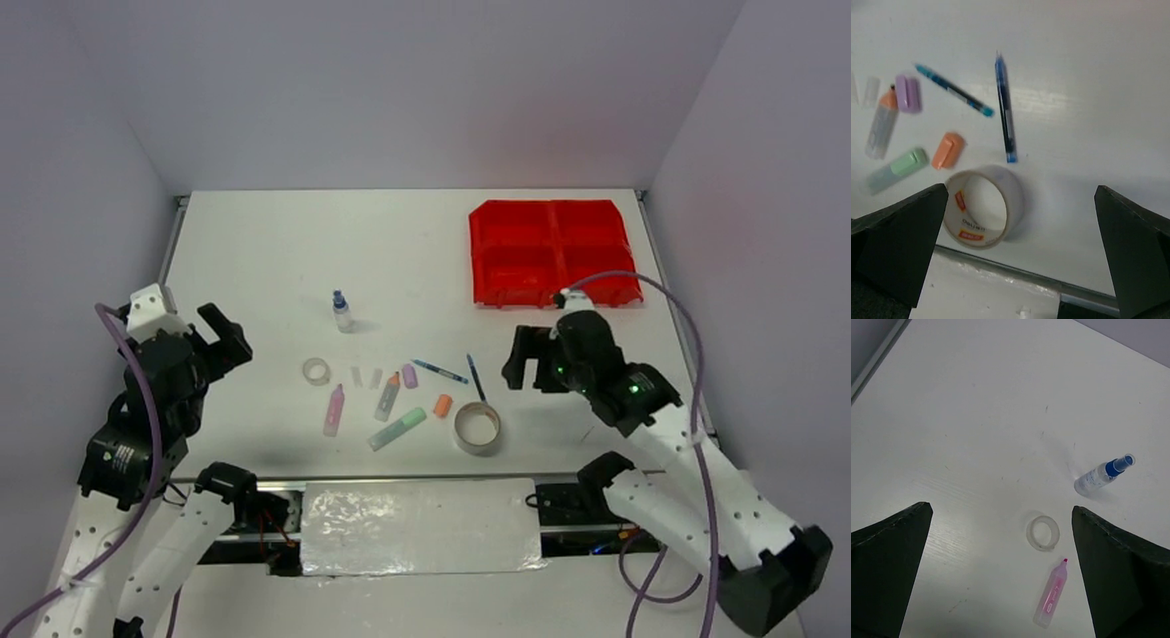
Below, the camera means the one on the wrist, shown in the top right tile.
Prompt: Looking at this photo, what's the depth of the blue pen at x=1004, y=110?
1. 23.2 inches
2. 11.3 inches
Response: 2. 11.3 inches

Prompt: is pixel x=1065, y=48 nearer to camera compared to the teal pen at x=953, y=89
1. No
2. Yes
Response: 2. Yes

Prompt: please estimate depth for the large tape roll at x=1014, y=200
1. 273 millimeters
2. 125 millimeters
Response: 1. 273 millimeters

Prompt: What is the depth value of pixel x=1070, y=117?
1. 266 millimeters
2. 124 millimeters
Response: 1. 266 millimeters

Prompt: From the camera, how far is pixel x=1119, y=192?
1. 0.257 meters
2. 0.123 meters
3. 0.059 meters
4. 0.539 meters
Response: 1. 0.257 meters

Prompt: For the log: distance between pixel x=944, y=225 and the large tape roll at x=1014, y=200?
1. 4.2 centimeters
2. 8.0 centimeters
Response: 2. 8.0 centimeters

